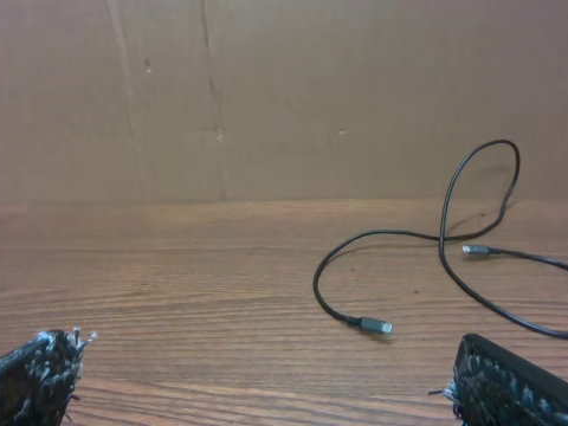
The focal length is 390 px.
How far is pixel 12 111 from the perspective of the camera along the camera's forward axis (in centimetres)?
62.6

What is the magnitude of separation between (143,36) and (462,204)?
1.767ft

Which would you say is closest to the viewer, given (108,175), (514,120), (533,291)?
(533,291)

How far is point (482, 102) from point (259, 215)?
1.178 feet

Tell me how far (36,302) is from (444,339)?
0.43 metres

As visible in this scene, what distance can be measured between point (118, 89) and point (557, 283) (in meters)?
0.64

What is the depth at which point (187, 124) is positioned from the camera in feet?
1.99

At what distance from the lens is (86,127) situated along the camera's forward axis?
62.5 cm

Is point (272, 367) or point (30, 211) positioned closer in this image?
point (272, 367)

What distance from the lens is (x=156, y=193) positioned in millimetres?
662

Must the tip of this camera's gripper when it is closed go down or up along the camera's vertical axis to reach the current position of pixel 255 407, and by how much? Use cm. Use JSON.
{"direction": "down", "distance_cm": 11.4}

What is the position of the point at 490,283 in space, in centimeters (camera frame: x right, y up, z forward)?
(21.8, -7.4, 41.2)

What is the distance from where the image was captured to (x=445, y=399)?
0.29m

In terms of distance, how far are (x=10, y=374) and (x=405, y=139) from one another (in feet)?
1.91

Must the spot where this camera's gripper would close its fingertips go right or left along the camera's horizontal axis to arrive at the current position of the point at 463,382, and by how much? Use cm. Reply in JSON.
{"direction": "right", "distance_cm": 4.8}

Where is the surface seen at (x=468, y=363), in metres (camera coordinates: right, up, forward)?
(0.044, -0.036, 0.093)

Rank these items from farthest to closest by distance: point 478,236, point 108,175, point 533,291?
point 108,175 → point 478,236 → point 533,291

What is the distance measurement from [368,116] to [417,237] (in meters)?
0.19

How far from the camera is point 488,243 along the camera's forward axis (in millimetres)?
483

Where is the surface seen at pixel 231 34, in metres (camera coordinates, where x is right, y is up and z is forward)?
(-0.076, 0.256, 0.547)

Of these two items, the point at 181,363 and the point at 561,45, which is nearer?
the point at 181,363

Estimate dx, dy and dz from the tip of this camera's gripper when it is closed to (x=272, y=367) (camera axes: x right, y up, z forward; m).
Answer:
(-0.006, -0.097, 0.231)

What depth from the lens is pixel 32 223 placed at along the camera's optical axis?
0.62 metres

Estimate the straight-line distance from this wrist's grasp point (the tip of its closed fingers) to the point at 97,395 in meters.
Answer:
0.28

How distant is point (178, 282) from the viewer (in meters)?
0.45

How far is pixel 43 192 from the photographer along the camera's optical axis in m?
0.69

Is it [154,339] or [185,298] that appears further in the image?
[185,298]
